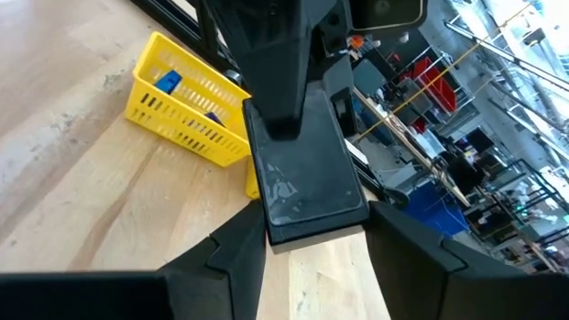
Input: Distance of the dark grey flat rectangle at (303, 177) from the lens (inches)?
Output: ~3.8 in
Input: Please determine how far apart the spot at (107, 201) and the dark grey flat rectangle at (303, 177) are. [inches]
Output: ~8.0 in
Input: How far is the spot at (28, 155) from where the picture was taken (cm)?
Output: ~21.3 cm
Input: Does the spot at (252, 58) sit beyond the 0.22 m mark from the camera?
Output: No
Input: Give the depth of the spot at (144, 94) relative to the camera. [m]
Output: ~0.275 m
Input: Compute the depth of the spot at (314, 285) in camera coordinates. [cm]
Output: ~34.9 cm
